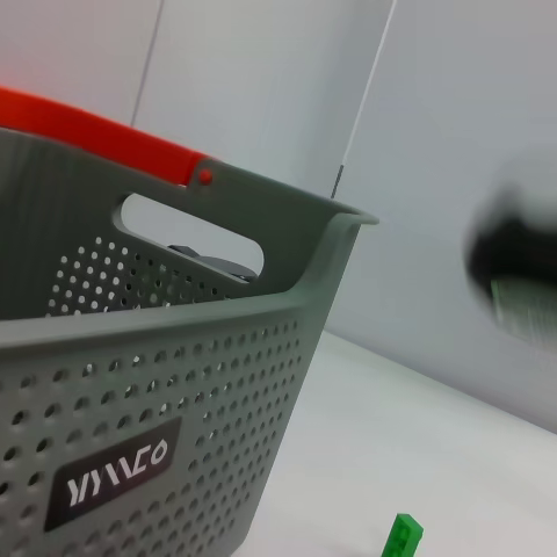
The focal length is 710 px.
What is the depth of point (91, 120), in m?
0.447
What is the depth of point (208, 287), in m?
0.422
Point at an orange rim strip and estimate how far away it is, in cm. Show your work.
Pixel: (62, 122)
Edges: (61, 142), (71, 107)
Apparent size = √((71 - 61)² + (142 - 107)²) = 36 px
True size ≈ 2.3 cm
Depth = focal length × true size / apparent size = 710 × 2.3 / 36 = 45.4 cm
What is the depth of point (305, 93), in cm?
74.0
